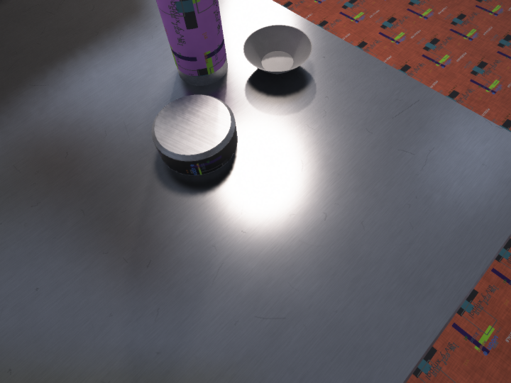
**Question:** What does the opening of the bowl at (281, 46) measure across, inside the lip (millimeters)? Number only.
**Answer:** 78

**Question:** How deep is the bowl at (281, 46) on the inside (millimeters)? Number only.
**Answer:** 22

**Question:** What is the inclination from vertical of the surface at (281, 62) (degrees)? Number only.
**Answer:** 90

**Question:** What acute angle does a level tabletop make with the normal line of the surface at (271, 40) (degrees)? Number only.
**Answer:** 44

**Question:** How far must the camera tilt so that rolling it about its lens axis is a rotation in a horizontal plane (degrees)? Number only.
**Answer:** 29

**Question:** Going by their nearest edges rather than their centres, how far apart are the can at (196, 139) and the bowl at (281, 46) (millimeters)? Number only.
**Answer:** 63

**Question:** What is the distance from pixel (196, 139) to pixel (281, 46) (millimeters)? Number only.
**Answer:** 184

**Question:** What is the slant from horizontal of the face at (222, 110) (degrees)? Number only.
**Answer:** 1

